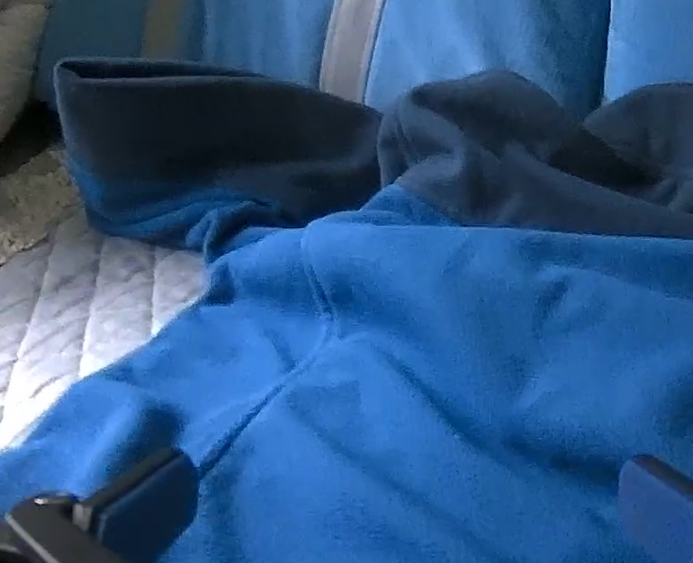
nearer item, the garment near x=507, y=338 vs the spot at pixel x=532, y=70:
the garment near x=507, y=338
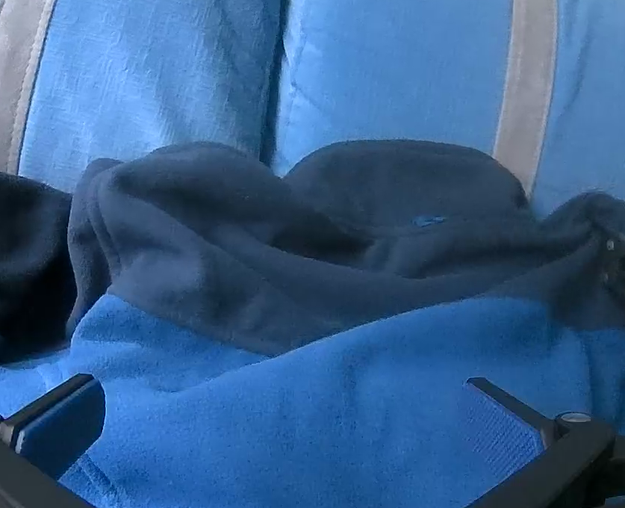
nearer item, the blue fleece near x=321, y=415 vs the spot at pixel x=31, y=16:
the blue fleece near x=321, y=415
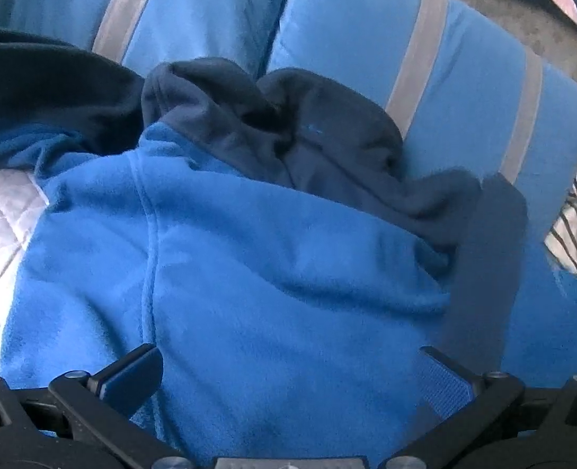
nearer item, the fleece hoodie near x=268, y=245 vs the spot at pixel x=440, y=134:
the fleece hoodie near x=268, y=245
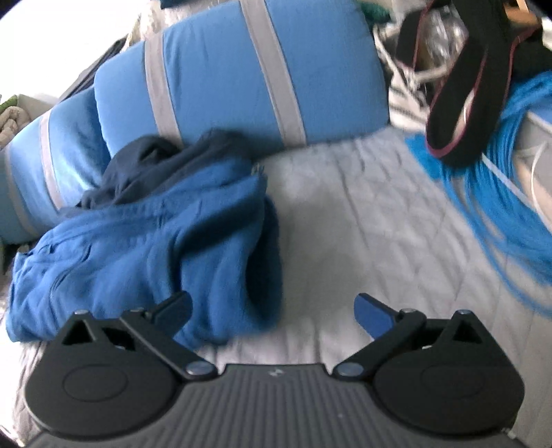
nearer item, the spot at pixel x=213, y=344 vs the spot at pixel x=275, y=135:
the spot at pixel x=213, y=344
